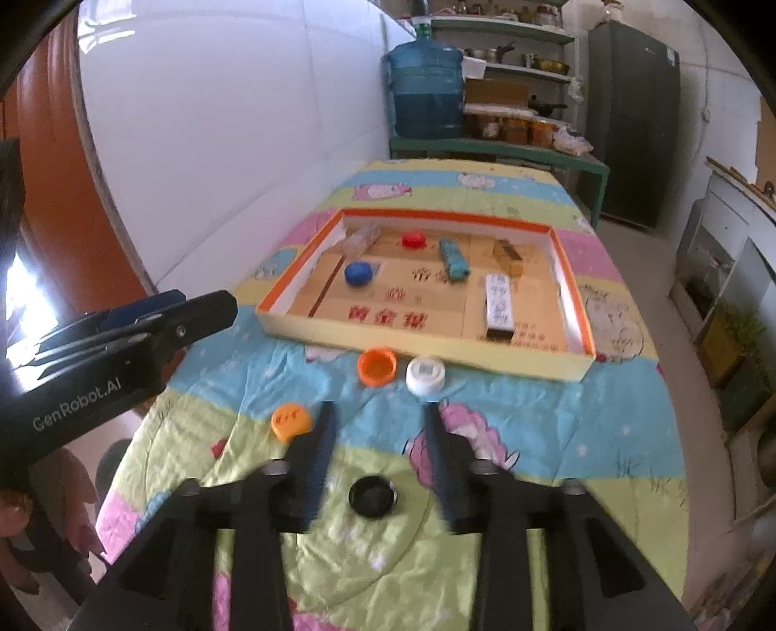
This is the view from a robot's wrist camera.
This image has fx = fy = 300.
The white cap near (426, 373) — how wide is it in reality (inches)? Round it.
1 in
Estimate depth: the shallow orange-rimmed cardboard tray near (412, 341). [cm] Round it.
Approximately 23 cm.
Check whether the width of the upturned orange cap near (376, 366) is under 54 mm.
Yes.
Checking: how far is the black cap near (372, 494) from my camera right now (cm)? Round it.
Depth: 17 cm.
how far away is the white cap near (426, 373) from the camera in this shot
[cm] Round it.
23 cm or so.
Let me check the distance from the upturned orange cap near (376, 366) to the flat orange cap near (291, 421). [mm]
That's roughly 83 mm.
